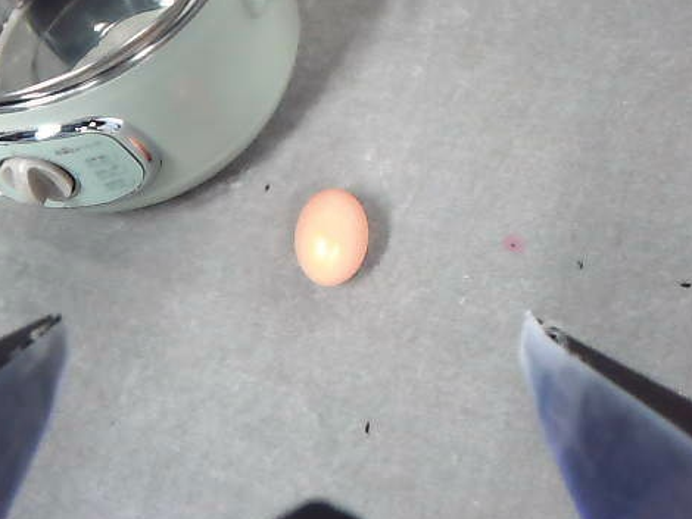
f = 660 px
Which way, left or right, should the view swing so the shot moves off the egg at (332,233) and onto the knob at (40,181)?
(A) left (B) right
(A) left

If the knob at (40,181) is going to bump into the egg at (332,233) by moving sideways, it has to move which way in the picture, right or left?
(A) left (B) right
(B) right

